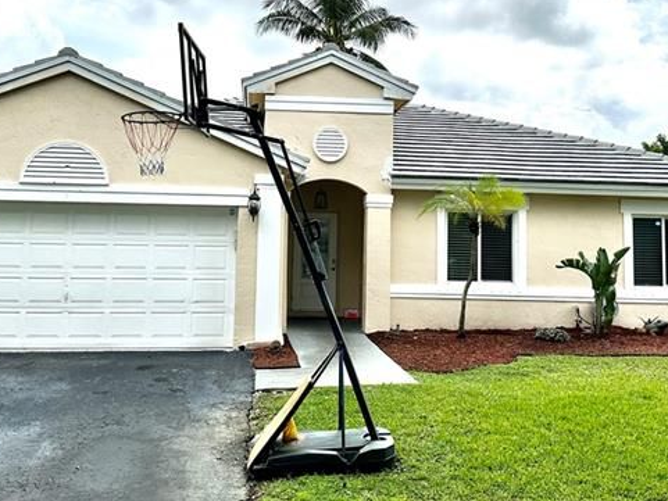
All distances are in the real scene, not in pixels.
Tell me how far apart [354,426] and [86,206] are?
21.8 feet

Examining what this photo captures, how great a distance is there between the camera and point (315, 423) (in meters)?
6.77

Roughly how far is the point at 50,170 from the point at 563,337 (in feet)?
32.8

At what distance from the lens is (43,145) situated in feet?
34.4

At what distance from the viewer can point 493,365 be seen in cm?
1025

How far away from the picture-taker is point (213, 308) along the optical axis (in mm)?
10992

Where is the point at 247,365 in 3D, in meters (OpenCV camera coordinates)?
(-1.34, 1.76, 9.78)

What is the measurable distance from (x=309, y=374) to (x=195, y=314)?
284 centimetres

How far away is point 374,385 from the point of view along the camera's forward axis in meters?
8.55

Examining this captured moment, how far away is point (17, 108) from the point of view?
10.4 m

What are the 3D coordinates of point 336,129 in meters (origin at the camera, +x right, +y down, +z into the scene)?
(0.05, -2.55, 12.66)

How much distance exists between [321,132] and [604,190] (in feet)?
20.7

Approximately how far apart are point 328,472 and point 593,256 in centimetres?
997

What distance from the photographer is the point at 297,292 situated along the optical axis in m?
15.5

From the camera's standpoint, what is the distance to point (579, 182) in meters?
13.2

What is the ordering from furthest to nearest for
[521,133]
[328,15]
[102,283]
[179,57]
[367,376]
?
[328,15], [521,133], [102,283], [367,376], [179,57]

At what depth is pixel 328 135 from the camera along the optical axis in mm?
12641

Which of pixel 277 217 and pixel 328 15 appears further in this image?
pixel 328 15

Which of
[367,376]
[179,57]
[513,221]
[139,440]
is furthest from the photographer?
[513,221]

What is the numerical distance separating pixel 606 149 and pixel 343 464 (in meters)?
12.4

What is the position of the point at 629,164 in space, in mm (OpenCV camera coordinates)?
(6872, -2022, 14101)

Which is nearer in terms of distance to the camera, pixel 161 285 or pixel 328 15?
pixel 161 285

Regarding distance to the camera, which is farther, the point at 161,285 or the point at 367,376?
the point at 161,285
